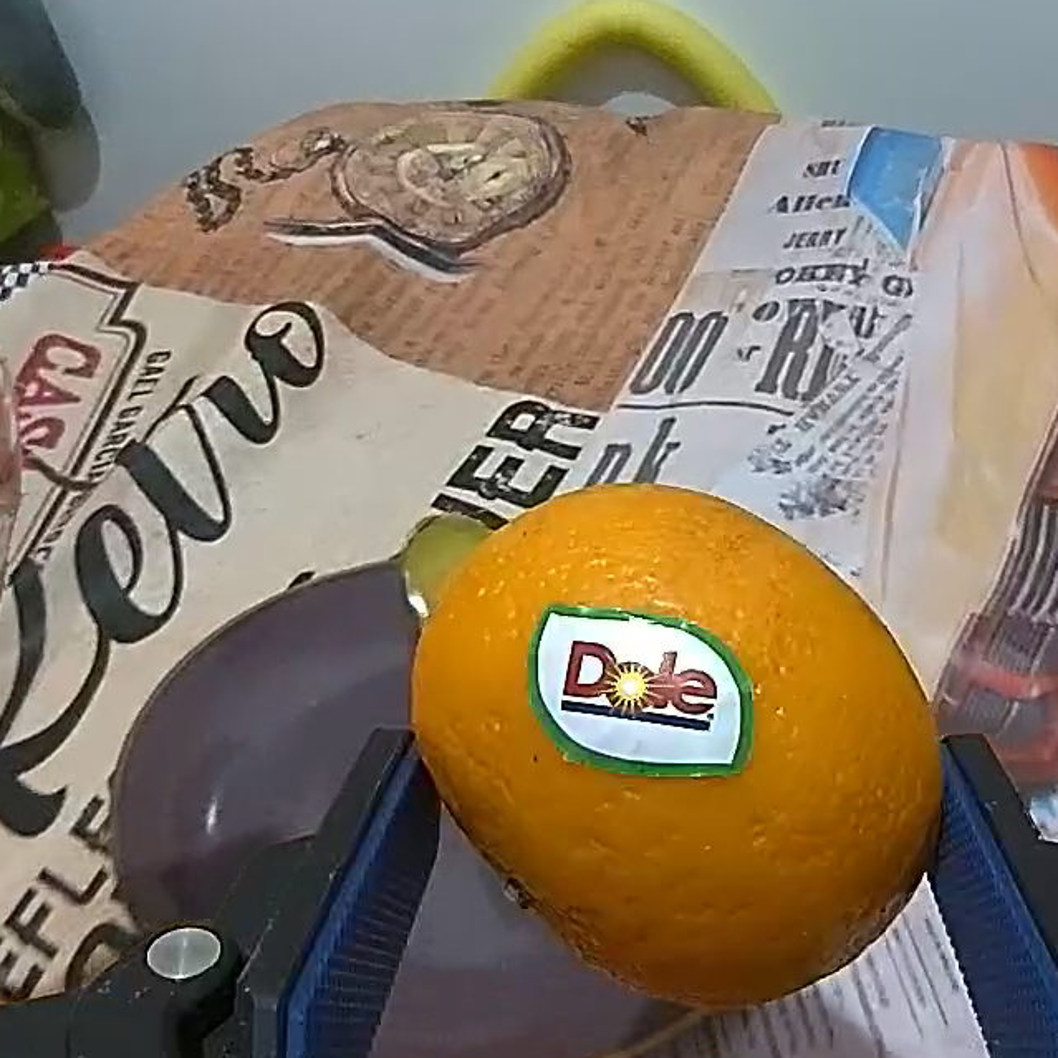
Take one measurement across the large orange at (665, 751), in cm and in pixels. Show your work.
Actual span: about 4.2 cm
Edge pixels: (519, 890), (844, 583)
Apparent span = sqrt((844 - 519)^2 + (890 - 583)^2) = 447 px
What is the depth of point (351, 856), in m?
0.09
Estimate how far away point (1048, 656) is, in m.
0.30
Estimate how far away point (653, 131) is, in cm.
57.7
